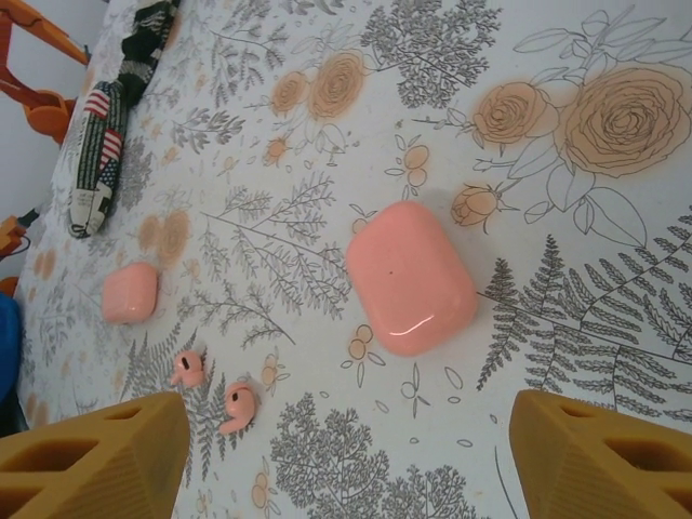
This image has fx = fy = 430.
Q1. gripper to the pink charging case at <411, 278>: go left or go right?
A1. right

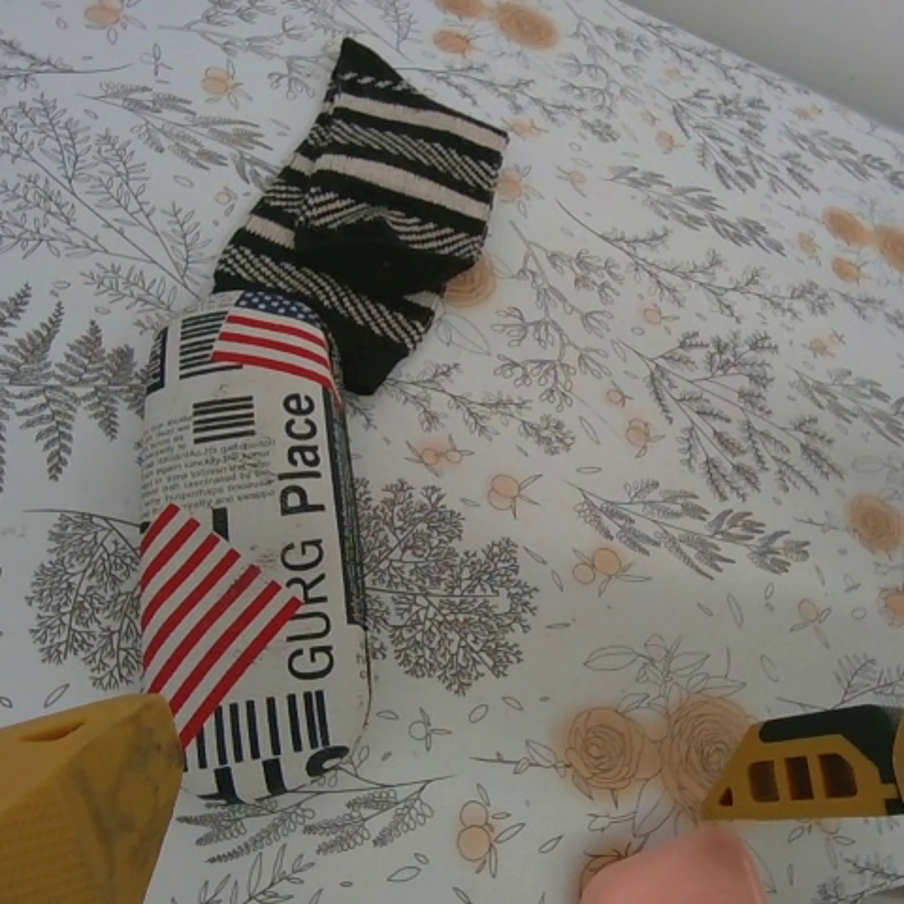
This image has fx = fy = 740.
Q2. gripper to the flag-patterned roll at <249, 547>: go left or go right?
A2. left

